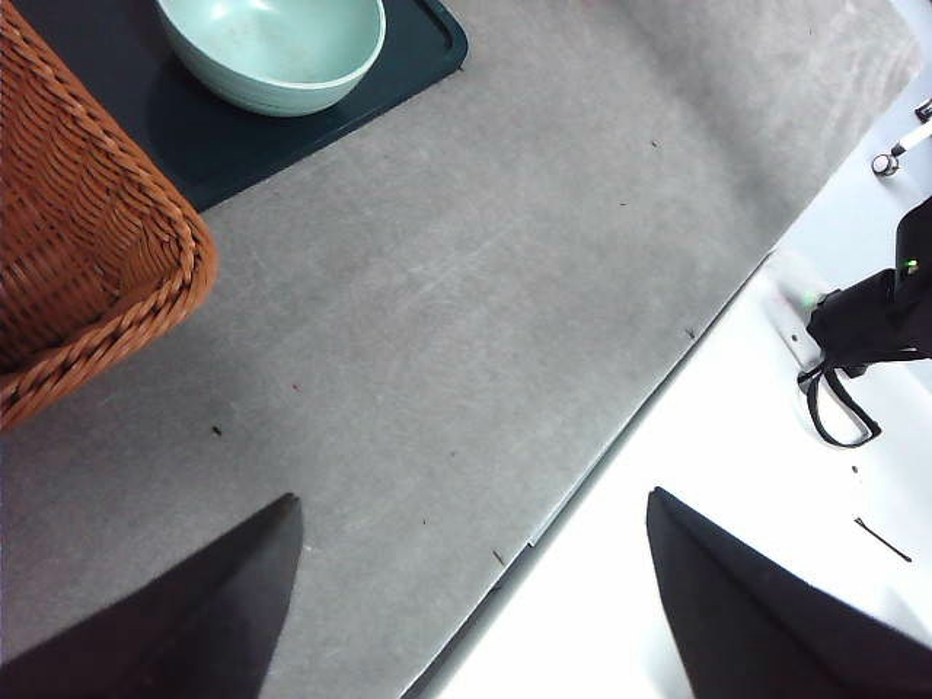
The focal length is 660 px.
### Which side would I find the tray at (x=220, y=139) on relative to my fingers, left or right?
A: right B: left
B

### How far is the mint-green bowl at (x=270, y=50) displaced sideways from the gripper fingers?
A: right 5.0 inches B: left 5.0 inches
B

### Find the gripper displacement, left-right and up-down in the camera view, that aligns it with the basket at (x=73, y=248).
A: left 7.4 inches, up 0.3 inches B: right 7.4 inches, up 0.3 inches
A

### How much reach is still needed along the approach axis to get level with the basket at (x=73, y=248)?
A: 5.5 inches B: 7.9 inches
B

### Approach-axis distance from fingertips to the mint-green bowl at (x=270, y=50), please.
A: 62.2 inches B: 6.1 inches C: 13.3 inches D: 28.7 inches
C

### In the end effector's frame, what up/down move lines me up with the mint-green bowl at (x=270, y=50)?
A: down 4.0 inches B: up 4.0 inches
B

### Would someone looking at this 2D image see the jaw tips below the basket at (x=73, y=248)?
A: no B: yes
B

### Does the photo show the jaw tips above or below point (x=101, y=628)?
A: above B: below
A

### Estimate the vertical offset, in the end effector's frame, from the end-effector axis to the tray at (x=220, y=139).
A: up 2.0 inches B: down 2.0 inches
A

